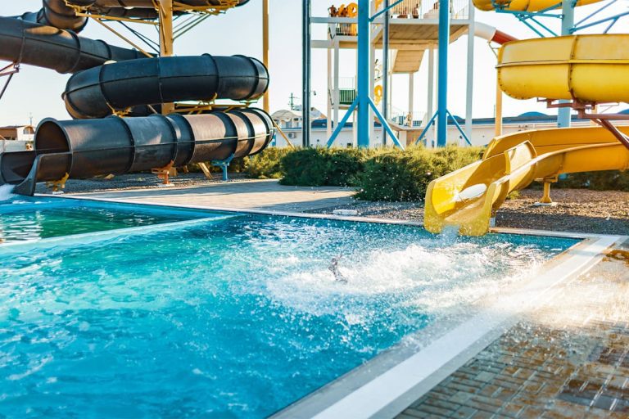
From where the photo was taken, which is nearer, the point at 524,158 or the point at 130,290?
the point at 130,290

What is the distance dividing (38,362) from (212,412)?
4.45ft

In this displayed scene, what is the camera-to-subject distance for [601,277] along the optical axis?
482 centimetres

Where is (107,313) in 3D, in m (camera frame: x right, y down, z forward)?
(-1.57, 0.78, 4.46)

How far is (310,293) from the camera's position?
15.8 ft

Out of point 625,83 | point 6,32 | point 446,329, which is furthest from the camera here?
point 6,32

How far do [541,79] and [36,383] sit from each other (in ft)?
22.5

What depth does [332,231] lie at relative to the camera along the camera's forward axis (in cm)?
791

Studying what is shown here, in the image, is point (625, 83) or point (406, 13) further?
point (406, 13)

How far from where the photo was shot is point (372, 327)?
12.9ft

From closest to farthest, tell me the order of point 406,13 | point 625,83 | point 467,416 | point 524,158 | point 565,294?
point 467,416 → point 565,294 → point 625,83 → point 524,158 → point 406,13

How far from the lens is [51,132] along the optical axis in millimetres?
14633

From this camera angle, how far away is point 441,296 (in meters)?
4.57

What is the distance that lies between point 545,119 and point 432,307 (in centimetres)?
3346

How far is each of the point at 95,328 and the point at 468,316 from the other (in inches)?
100

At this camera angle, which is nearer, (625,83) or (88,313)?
(88,313)

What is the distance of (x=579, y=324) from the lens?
3594mm

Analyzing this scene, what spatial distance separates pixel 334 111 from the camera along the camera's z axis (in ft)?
67.5

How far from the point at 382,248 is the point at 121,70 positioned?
34.7 ft

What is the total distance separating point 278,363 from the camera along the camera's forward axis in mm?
3357

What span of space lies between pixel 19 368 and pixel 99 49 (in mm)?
16662

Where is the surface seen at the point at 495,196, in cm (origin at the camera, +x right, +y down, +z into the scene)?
(221, -16, 722)

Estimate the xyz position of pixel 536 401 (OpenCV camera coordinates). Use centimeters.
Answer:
(94, 81, 248)
